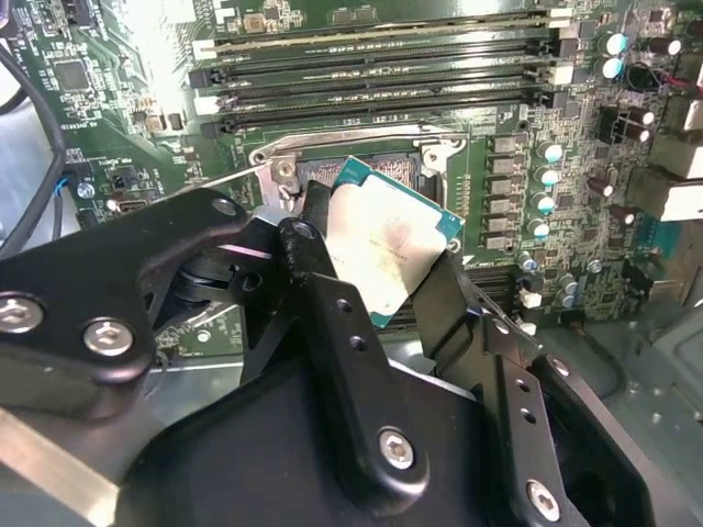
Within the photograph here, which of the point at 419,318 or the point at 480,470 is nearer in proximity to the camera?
the point at 480,470

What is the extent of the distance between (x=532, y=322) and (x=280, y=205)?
154 mm

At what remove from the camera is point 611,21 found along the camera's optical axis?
18.5 cm

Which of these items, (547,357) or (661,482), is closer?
(661,482)

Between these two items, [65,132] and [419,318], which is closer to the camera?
[419,318]

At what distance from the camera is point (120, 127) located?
200mm

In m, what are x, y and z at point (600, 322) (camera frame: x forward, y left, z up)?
(0.267, -0.155, -0.038)

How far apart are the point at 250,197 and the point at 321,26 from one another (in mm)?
85

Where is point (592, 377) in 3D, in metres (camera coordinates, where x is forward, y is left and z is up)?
(0.230, -0.130, -0.062)

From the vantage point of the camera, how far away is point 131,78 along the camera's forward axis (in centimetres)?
19.0

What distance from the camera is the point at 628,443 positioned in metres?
0.093

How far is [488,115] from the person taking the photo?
20.3cm

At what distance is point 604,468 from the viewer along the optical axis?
0.295 ft

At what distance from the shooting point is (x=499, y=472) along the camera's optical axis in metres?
0.071

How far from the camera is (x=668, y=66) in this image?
19.0 centimetres

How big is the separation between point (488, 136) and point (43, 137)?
0.217 m

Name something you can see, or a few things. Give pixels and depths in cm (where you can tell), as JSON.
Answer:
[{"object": "cpu", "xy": [390, 247], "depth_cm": 14.5}, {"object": "socket", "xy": [319, 176]}]
